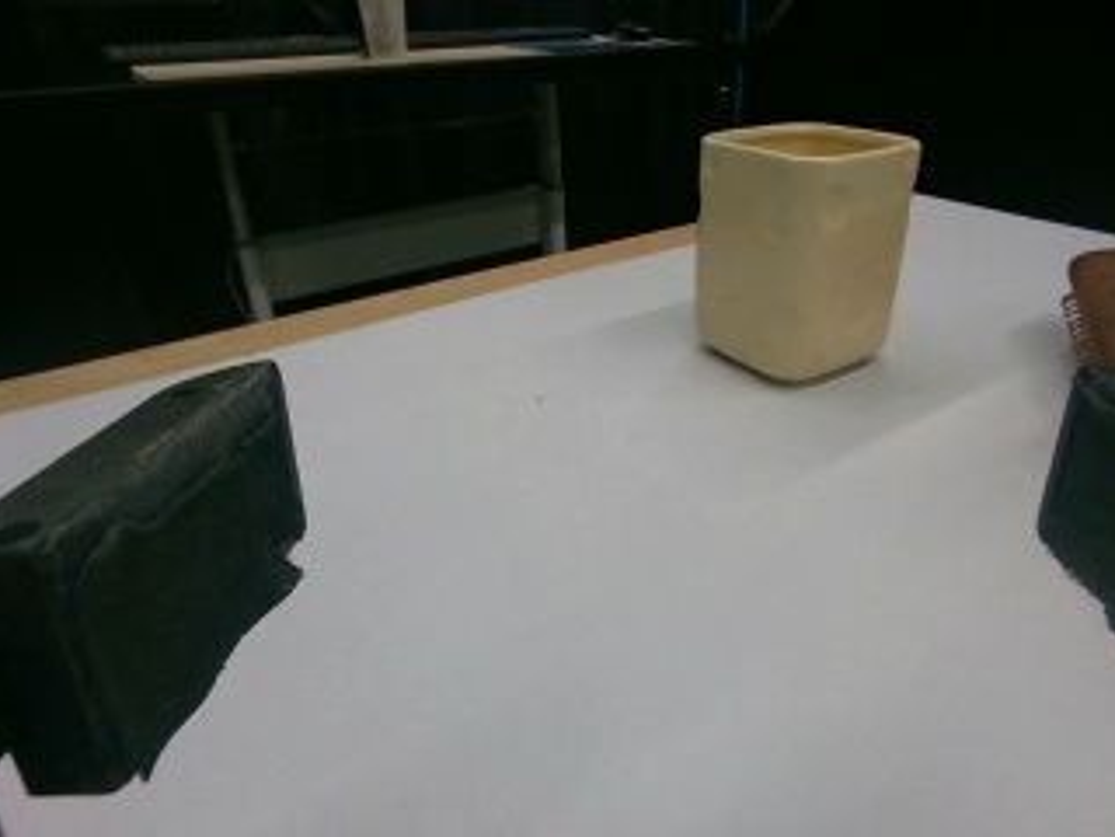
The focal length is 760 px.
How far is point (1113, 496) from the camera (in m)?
0.083
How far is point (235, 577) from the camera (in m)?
0.078
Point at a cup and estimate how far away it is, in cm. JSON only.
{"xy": [803, 183], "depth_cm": 32.2}
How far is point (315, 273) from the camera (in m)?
1.727
